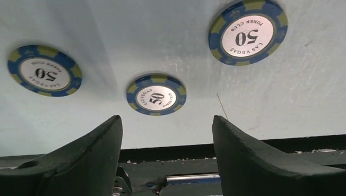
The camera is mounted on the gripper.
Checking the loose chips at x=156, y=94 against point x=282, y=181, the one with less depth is point x=282, y=181.
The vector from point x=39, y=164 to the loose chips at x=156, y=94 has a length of 8.8 cm.
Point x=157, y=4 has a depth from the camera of 10.4 cm.
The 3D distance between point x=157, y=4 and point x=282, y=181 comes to 8.6 cm.
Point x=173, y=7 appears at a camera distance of 10.6 cm.
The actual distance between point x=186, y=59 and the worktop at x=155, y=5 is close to 3.8 cm.
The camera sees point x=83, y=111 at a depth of 16.6 cm.
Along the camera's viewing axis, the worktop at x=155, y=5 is 10.4 cm out.
